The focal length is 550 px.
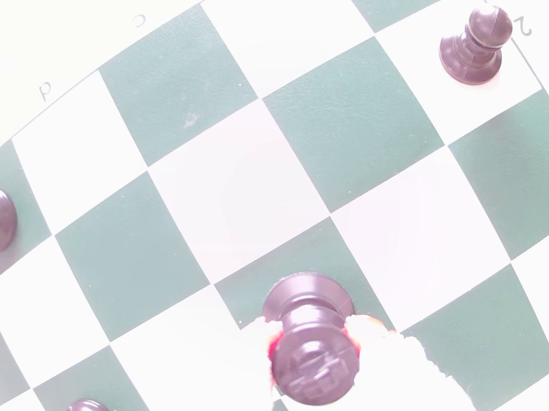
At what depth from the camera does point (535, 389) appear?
0.138 m

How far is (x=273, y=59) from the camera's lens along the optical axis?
0.495 ft

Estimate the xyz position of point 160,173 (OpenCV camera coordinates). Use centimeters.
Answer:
(-3.2, -0.9, 15.3)

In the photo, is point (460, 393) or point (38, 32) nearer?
point (460, 393)

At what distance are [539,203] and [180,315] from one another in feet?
0.351

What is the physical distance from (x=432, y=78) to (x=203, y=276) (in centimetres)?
8.5

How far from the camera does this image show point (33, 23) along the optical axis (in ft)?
0.532

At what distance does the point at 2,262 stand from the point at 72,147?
46 millimetres

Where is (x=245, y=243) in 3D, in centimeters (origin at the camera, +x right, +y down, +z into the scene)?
(-0.8, 1.0, 14.9)

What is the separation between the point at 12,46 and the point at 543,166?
176 millimetres

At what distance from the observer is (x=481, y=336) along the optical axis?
14.1cm

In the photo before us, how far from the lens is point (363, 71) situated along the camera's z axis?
14.8 cm

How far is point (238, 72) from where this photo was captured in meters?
0.152

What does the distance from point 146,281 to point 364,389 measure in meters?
0.069

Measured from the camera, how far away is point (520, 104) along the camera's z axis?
14.2cm

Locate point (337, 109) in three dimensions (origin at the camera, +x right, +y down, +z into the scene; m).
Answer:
(0.017, -0.027, 0.148)

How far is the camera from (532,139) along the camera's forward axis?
14.1 cm

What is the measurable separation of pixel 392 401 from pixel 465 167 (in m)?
0.069

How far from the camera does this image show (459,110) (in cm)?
14.4

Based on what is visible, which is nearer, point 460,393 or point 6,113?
point 460,393
